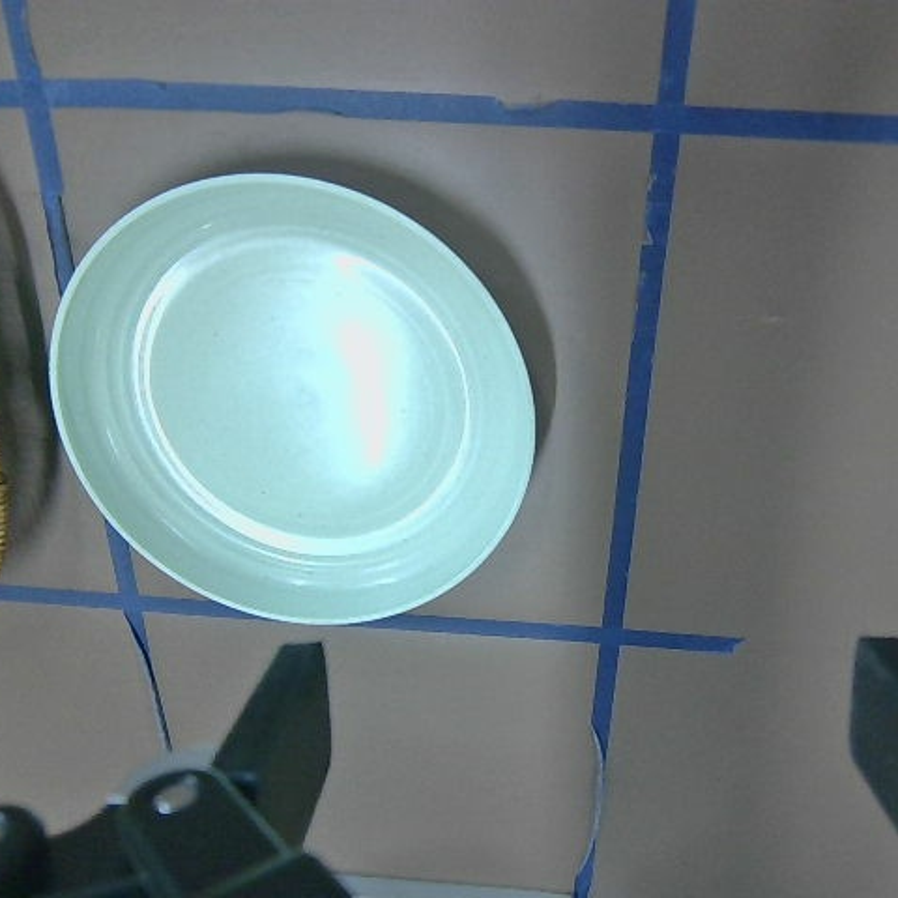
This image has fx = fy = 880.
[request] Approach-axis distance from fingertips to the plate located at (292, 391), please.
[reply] 0.213 meters
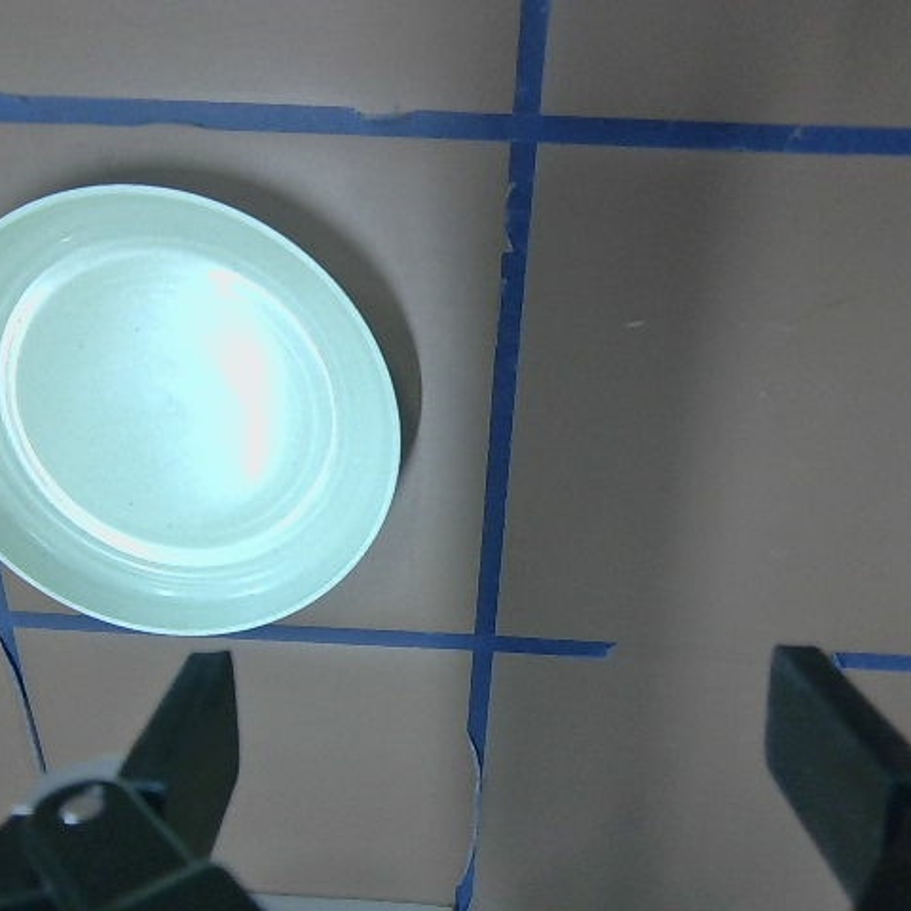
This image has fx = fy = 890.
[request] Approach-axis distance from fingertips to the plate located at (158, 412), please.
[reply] 0.219 meters
